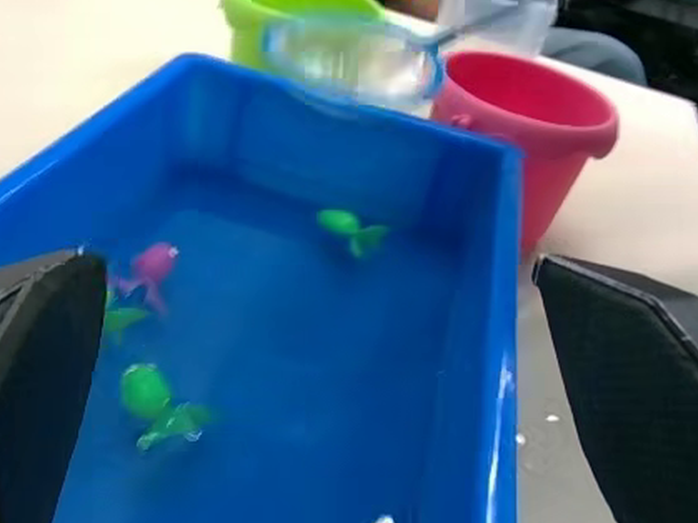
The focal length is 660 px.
Let me know the depth of the spot at pixel column 344, row 247. Tell me briefly. The spot at pixel column 344, row 247 sits about 35.8 centimetres away.
Along the viewing direction, how far away is the spot at pixel column 448, row 147? Tell me briefly. Estimated at 33.8 centimetres.
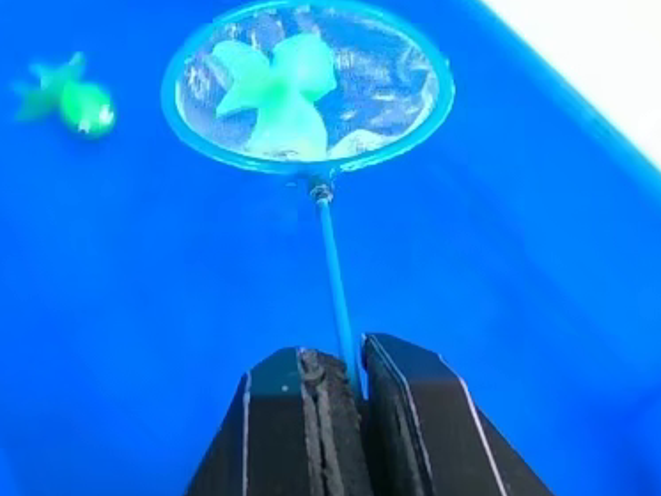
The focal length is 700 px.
Let me know the depth of the spot at pixel column 85, row 89. Tell me briefly. The spot at pixel column 85, row 89 sits about 24.5 centimetres away.
Along the viewing direction, how far away is the spot at pixel column 482, row 6? Tell me briefly. Estimated at 22.4 centimetres.
